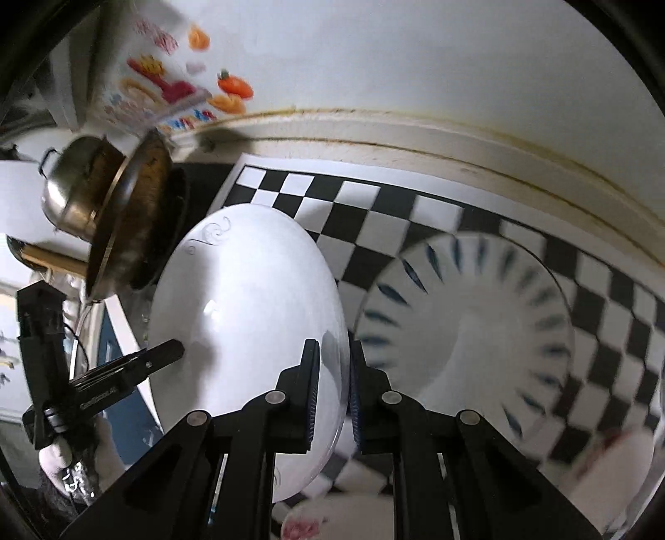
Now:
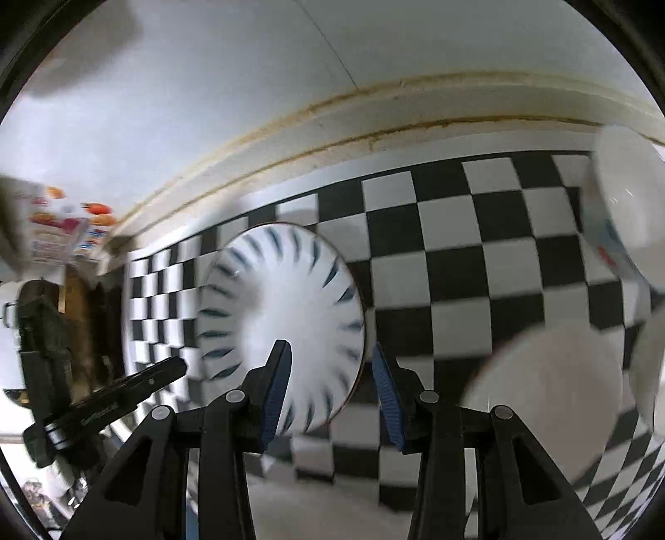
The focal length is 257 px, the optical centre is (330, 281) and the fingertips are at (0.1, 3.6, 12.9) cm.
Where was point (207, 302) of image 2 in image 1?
[392, 279]
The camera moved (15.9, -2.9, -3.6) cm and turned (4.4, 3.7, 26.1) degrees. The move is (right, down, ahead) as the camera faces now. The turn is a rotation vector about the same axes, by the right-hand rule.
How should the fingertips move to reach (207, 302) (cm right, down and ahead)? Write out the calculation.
Match in image 1: (392, 279)
Lens distortion: too large to triangulate
Depth ~ 25.5 cm
Right of the camera ~ -13.4 cm
Down from the camera ~ 2.2 cm
From the fingertips = (right, down, depth) - fingertips = (-13.4, 2.2, 25.5) - (0.1, 3.6, 12.9) = (-13.5, -1.4, 12.6) cm
Between the fingers? no
